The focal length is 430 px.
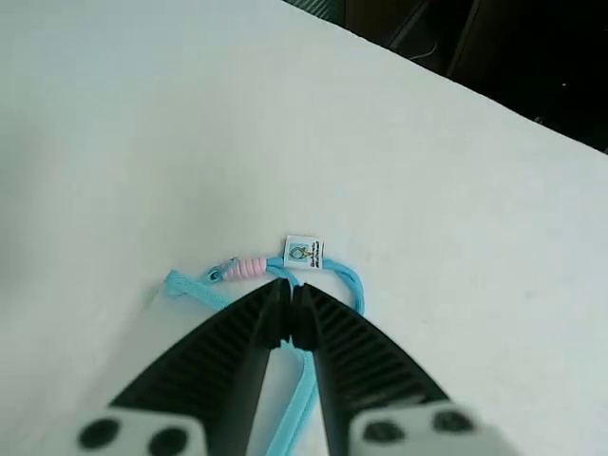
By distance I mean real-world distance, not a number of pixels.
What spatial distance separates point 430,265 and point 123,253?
9.25 inches

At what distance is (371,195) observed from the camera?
0.346 meters

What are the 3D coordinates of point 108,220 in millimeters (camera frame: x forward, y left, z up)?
(343, 164, 6)

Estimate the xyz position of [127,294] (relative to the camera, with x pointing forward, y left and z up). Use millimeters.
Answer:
(318, 138, -49)

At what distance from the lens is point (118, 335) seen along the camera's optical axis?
1.005 ft

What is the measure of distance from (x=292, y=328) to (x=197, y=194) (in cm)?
24.2

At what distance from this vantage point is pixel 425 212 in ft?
1.113

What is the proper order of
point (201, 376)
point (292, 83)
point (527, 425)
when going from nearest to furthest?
point (201, 376) → point (527, 425) → point (292, 83)

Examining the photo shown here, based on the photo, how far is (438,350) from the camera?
0.297 metres

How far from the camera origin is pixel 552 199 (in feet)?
1.117

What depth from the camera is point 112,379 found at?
0.295 meters

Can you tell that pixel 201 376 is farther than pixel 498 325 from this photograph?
No

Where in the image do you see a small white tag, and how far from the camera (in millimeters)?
[304,252], 328 millimeters

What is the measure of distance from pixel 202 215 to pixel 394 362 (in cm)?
27.1

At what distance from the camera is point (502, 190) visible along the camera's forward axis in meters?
0.345

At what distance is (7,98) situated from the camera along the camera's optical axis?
39.6cm

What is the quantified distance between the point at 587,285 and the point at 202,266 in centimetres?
28.5

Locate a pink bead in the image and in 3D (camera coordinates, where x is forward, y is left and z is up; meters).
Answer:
(249, 268), at (0.324, 0.049, -0.030)
